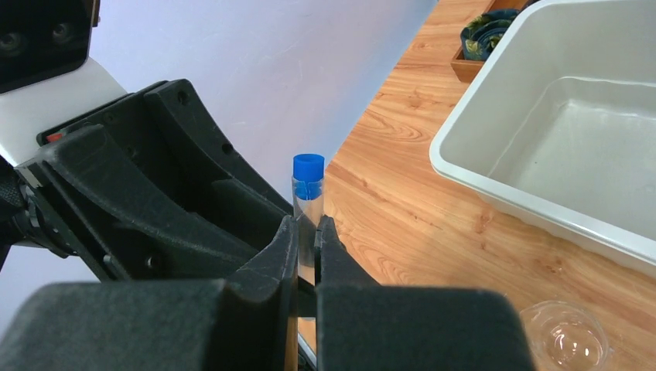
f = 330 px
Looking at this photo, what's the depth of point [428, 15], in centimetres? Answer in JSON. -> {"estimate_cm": 72.9}
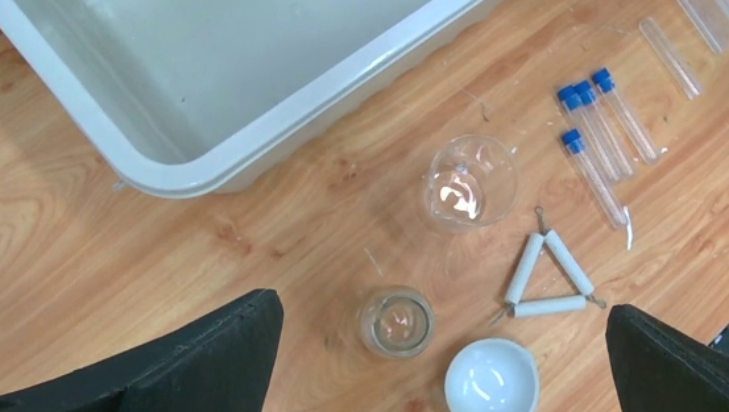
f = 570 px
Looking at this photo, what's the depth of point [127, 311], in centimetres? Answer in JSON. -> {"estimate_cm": 38.6}
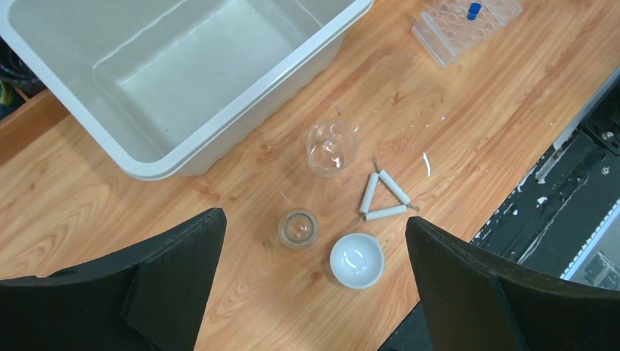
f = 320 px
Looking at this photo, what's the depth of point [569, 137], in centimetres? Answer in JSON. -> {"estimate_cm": 45.4}
